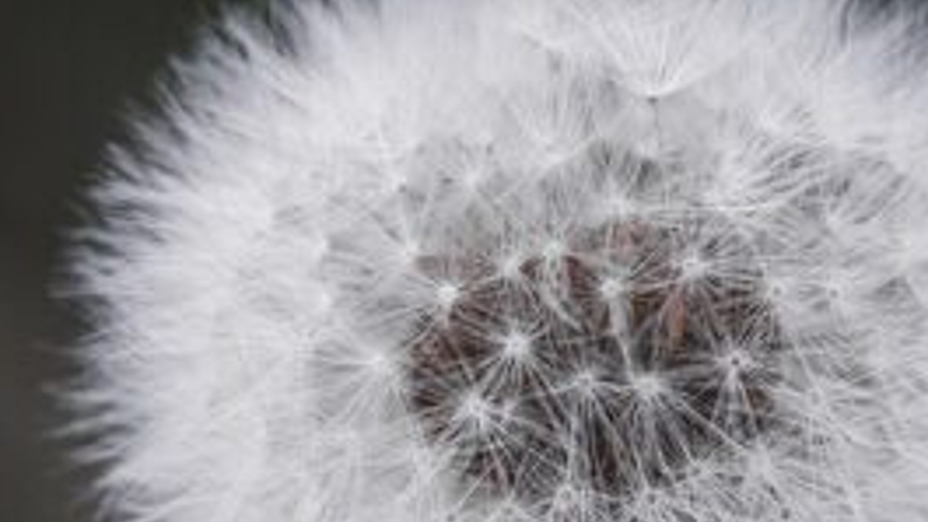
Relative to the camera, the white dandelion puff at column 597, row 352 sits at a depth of 17 cm.
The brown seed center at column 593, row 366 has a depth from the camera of 17 cm.
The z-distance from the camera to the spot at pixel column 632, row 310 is 17 cm.
